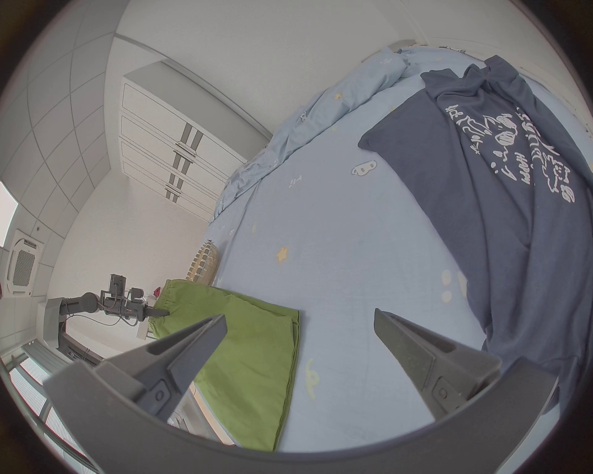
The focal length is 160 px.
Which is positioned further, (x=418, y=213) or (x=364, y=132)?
(x=364, y=132)

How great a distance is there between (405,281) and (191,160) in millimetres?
1890

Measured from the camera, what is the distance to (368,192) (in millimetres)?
248

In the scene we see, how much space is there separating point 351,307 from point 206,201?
227.1cm

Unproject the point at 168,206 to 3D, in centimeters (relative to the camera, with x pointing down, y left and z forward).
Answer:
(-50.5, 205.8, 213.7)

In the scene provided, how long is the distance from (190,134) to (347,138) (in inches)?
56.99

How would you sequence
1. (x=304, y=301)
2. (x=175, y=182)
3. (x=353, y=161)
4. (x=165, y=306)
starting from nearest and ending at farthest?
(x=304, y=301), (x=353, y=161), (x=165, y=306), (x=175, y=182)

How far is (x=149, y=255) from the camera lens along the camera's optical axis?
2250 mm

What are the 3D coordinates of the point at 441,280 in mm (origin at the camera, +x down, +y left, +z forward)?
(43, -146, 123)

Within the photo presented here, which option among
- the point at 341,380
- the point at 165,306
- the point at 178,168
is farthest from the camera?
the point at 178,168

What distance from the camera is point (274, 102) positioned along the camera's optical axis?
1.255 m

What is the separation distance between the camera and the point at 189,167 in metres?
1.448

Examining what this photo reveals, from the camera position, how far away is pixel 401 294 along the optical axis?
148 millimetres

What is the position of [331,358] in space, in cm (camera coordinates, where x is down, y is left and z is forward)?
(14.8, -4.3, 16.5)

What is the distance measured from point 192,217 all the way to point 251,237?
8.282 ft

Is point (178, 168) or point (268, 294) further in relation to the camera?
point (178, 168)

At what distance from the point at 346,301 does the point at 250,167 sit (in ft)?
2.781

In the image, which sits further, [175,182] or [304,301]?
[175,182]

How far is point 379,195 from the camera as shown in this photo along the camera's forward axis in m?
0.230

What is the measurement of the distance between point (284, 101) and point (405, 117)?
1.482m

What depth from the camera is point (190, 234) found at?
8.236 ft

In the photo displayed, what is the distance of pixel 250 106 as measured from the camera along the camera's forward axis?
4.265ft

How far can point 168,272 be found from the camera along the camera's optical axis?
254.2 cm
